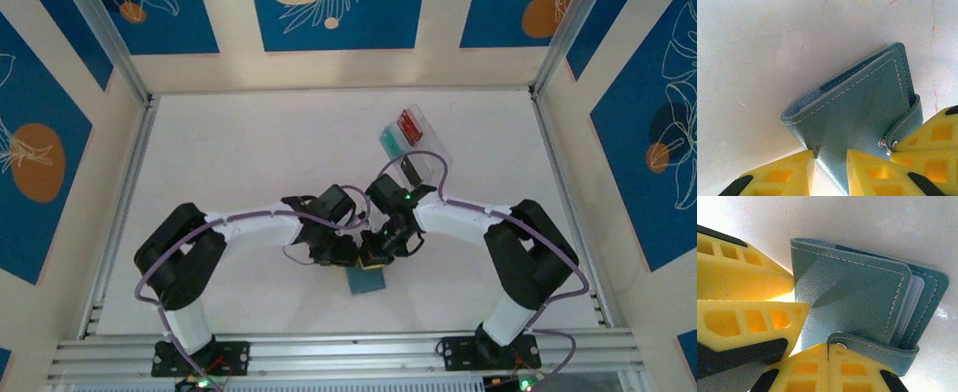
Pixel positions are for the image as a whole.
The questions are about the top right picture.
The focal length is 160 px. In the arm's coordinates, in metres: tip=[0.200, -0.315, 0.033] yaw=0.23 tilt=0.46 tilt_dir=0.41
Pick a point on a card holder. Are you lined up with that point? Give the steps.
Card holder: at (860, 110)
Going straight down, the gripper lands at: (830, 157)
Offset right in the image ≈ 0.019 m
Offset up in the image ≈ 0.026 m
Image right, in the arm's axes = (cos(yaw), sin(yaw)) = (cos(0.23), sin(0.23)) = (0.974, 0.228)
Image up, in the arm's axes = (-sin(yaw), cos(yaw)) = (-0.228, 0.974)
Move = offset right × image right + offset up × image up = 0.019 × (0.974, 0.228) + 0.026 × (-0.228, 0.974) = (0.013, 0.030) m
New position = tip + move = (0.200, -0.315) + (0.013, 0.030) = (0.213, -0.285) m
Distance to move = √(0.013² + 0.030²) = 0.033 m
Lined up (within 0.02 m)? 0.033 ≥ 0.02, so no
